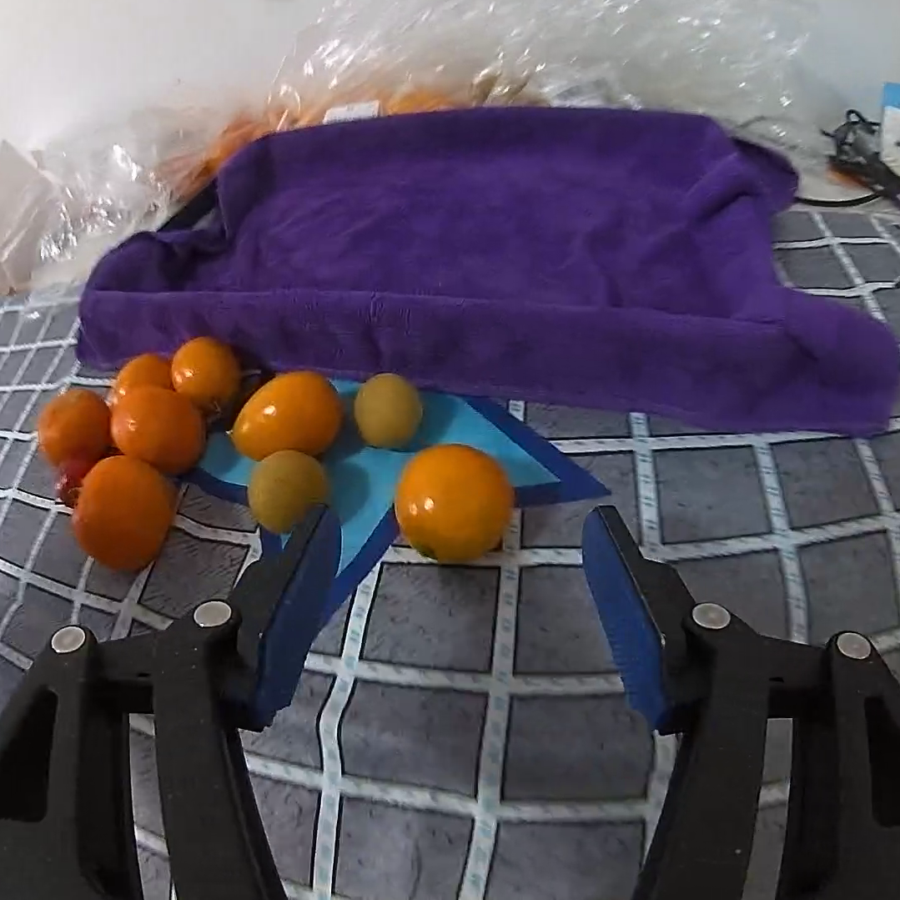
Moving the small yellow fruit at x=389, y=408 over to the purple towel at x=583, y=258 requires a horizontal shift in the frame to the right.
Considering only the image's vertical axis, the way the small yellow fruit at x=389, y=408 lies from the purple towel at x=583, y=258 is down.
